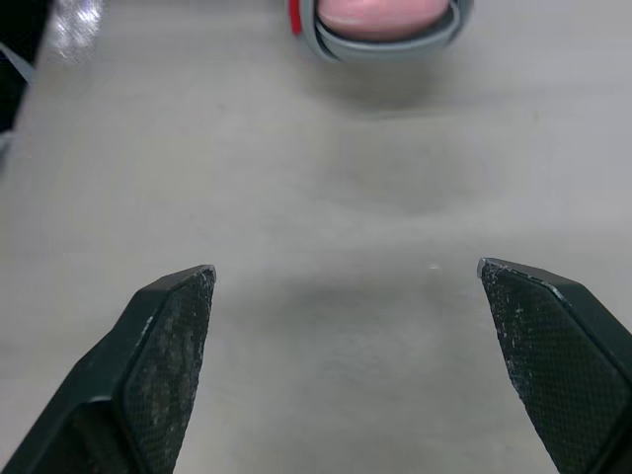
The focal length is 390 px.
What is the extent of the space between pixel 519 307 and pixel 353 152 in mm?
110

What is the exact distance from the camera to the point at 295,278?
147mm

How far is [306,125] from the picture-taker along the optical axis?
18.2cm

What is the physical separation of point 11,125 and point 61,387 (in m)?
0.19

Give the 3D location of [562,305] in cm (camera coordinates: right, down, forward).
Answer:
(4.5, 1.2, 6.9)

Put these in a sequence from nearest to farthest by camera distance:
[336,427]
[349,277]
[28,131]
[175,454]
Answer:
[175,454] → [336,427] → [349,277] → [28,131]

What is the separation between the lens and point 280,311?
140 mm

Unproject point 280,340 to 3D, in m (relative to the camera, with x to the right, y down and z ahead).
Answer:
(-0.013, 0.036, 0.135)

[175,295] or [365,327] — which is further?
[365,327]

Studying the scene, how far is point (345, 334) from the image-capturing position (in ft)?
0.45

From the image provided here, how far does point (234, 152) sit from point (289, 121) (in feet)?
0.10

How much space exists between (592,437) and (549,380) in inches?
0.48

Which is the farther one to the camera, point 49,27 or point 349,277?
point 49,27

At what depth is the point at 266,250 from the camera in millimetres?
152

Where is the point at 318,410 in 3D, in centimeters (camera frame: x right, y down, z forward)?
(0.0, 5.4, 12.1)

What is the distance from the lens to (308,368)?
0.13 metres

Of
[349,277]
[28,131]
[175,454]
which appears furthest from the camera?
[28,131]

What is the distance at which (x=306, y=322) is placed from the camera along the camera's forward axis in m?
0.14

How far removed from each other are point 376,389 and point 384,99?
13.4cm

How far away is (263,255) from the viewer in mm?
151

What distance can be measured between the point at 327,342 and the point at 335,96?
0.393 ft

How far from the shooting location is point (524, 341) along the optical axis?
8.1 cm

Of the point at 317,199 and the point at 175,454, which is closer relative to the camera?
the point at 175,454
